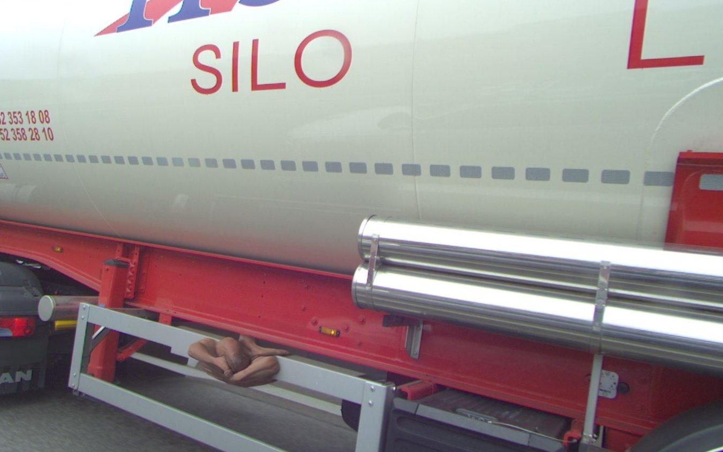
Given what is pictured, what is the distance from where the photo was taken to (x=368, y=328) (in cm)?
274

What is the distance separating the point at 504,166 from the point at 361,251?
3.04ft

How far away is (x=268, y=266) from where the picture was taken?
9.89 feet

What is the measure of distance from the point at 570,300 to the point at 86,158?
330 centimetres

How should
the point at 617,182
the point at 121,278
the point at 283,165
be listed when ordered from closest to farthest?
1. the point at 617,182
2. the point at 283,165
3. the point at 121,278

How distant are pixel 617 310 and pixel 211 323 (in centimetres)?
255

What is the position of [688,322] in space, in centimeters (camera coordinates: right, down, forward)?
(201, 57, 337)

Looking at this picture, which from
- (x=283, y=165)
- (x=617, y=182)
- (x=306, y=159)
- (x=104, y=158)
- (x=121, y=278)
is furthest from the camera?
(x=121, y=278)

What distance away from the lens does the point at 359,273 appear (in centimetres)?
290

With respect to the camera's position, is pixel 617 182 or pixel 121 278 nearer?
pixel 617 182

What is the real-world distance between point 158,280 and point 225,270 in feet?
2.08

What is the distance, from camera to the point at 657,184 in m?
1.98

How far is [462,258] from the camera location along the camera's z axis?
2428mm

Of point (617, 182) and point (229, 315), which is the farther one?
point (229, 315)

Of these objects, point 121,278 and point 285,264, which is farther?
point 121,278

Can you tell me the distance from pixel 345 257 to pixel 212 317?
95 centimetres

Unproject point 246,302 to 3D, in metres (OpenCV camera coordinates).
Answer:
(-0.70, 0.45, 3.15)

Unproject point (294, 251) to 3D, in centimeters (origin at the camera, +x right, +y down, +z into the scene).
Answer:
(-39, 15, 301)

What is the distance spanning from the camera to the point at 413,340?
2625 millimetres

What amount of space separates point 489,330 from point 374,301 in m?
0.61

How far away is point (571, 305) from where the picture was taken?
3.70 m

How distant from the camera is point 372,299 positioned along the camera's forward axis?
2740 millimetres

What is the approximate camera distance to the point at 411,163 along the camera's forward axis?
229cm
